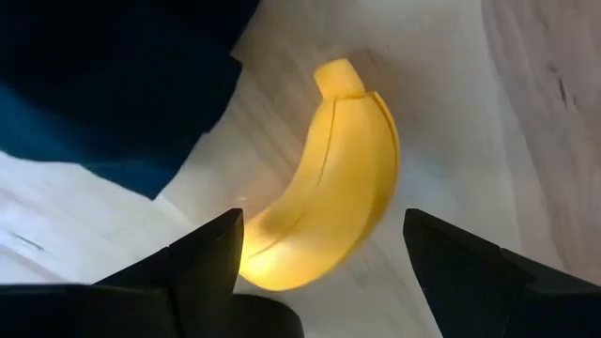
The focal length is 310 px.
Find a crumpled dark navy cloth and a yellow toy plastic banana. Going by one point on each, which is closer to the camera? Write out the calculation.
Crumpled dark navy cloth: at (103, 84), depth ≈ 6.3 cm
Yellow toy plastic banana: at (328, 188), depth ≈ 9.3 cm
Depths: 6.3 < 9.3
Closer to the camera: crumpled dark navy cloth
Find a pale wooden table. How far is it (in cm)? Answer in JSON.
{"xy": [526, 112], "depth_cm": 11.7}
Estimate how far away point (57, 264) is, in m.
0.162
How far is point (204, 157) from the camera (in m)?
0.124
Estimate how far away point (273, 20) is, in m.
0.094
